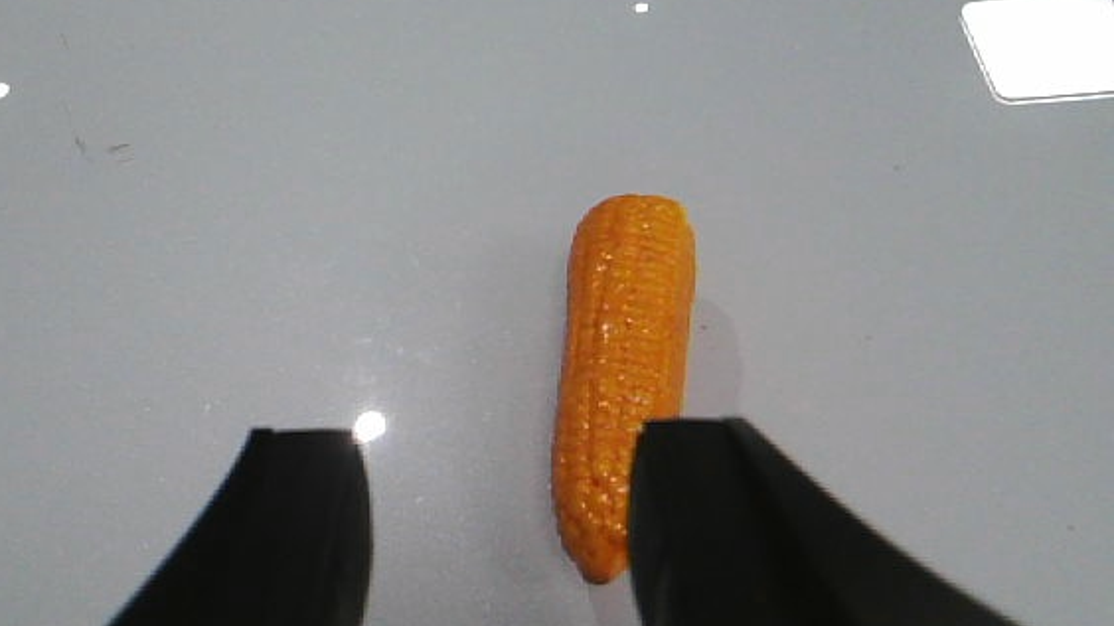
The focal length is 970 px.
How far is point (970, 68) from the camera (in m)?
0.423
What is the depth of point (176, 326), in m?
0.392
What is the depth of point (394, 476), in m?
0.335
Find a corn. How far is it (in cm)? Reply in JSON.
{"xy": [621, 376], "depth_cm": 30.0}
